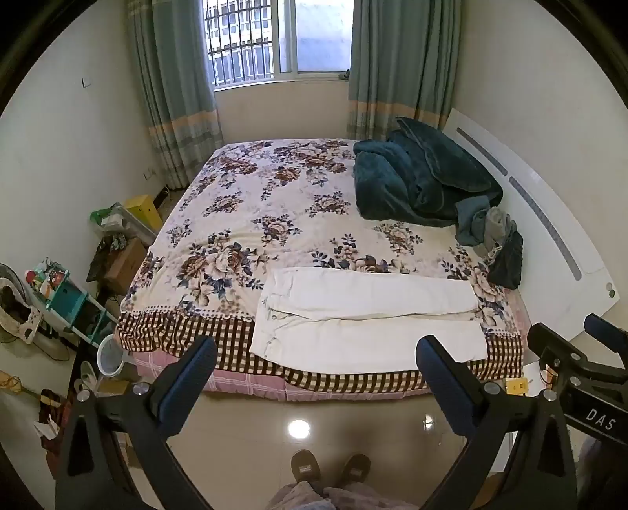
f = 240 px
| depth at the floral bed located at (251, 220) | 1074mm |
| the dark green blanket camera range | 1005mm |
